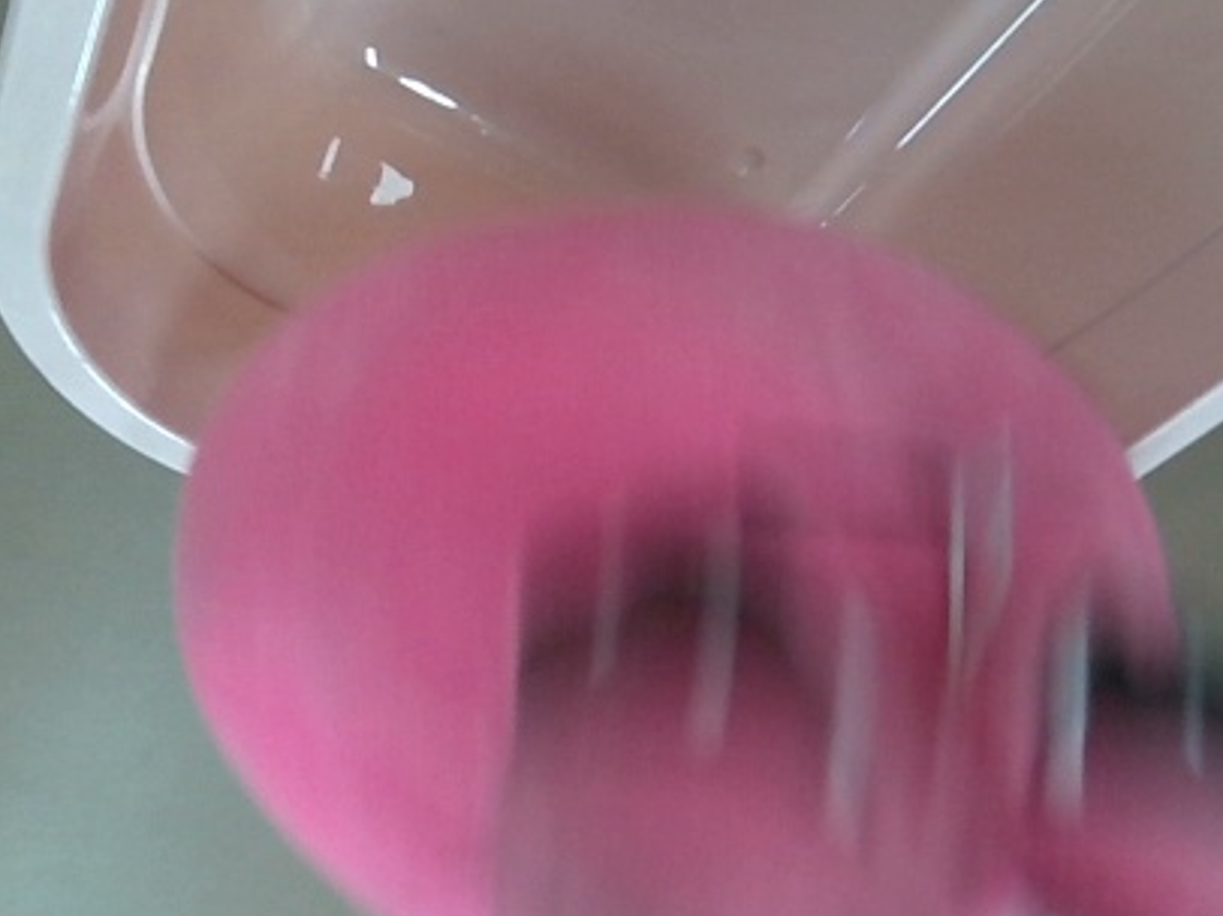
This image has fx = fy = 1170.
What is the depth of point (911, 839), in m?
0.17
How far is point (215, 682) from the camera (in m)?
0.18
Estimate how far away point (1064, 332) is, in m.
0.28
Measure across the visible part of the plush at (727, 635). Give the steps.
Actual span ≈ 15.5 cm
Opposite edges: (192, 677), (1168, 602)
Span in the image = √((1168 - 192)² + (677 - 602)²) = 979 px
